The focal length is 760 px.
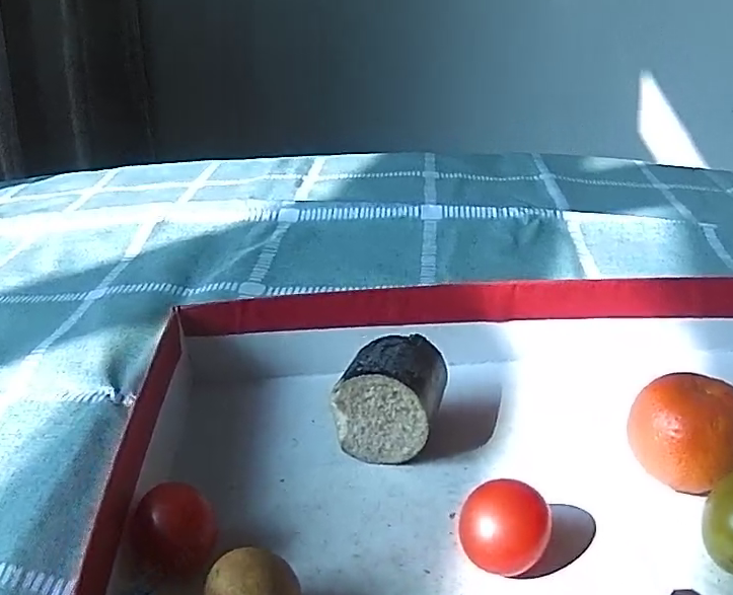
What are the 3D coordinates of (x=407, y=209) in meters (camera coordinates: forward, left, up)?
(0.479, -0.025, 0.056)

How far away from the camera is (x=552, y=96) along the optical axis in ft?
3.54

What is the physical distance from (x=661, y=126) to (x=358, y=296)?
35.09 inches

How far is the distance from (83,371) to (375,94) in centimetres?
93.6

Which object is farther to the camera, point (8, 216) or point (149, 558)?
point (8, 216)

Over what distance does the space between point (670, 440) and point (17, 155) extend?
3.239 ft

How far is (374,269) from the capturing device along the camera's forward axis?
408mm

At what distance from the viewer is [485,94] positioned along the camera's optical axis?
1116mm

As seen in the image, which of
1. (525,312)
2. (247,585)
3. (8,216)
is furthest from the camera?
(8,216)

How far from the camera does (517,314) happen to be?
30.3 centimetres

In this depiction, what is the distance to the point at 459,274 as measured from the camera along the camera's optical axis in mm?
402

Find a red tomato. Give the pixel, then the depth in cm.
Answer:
(504, 526), 19.4 cm

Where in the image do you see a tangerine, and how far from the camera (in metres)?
(691, 430), 0.220 metres

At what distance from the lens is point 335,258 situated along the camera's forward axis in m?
0.42

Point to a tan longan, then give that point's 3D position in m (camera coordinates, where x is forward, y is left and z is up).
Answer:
[250,585], at (0.174, 0.029, -0.069)

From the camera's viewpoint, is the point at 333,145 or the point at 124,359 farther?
the point at 333,145

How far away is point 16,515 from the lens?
230 millimetres

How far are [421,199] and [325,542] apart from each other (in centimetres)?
33.1

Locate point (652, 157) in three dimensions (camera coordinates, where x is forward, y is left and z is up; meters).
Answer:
(1.057, -0.418, 0.218)

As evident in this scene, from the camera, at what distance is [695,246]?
434mm
